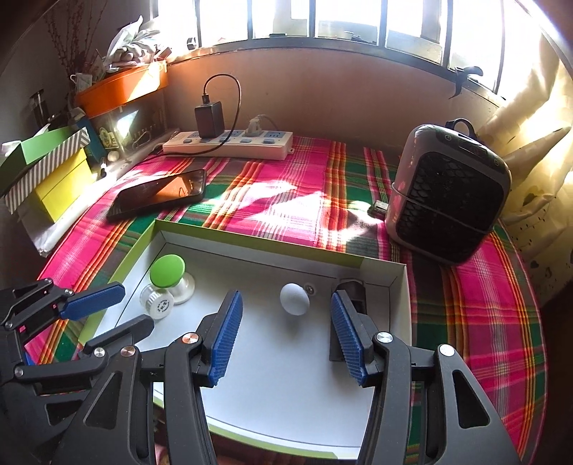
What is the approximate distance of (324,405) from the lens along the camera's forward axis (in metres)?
0.121

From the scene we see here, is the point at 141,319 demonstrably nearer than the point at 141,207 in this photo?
Yes

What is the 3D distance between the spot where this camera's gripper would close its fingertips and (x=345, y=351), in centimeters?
5.4

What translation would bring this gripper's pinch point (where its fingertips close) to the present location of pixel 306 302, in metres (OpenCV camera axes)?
(0.015, 0.009, 0.028)

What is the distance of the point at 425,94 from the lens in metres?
0.293

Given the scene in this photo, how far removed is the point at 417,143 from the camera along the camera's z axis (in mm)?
151

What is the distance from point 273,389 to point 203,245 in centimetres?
14.4

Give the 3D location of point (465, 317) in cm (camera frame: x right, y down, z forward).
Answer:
(18.2, 7.9, 15.6)

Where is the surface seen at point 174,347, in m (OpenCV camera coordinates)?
(-0.041, 0.040, 0.068)

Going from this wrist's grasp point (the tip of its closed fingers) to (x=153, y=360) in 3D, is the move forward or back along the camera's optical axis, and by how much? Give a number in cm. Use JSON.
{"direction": "back", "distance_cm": 6.5}

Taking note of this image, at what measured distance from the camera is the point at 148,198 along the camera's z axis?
26.3 cm

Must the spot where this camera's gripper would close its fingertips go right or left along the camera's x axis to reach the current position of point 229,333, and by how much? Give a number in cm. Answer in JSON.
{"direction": "left", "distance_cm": 2.6}

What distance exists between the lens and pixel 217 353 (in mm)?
73

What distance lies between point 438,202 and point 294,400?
0.198 meters

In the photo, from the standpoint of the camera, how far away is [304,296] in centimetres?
15.7

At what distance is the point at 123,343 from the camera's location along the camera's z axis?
94 mm

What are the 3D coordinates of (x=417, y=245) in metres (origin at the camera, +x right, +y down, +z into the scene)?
(0.135, 0.005, 0.197)

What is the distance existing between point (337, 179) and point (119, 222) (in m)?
0.322

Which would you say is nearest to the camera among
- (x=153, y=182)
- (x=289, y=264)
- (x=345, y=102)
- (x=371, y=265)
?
(x=371, y=265)

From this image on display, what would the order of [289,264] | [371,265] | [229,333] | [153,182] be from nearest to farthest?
[229,333], [371,265], [289,264], [153,182]

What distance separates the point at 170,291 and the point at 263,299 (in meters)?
0.081

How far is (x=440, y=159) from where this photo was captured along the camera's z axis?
139 mm

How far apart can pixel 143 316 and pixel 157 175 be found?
0.976 ft

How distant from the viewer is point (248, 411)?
117 millimetres

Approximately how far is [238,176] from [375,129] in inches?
11.83

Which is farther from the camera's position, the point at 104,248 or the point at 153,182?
the point at 153,182

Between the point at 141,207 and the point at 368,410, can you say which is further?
the point at 141,207
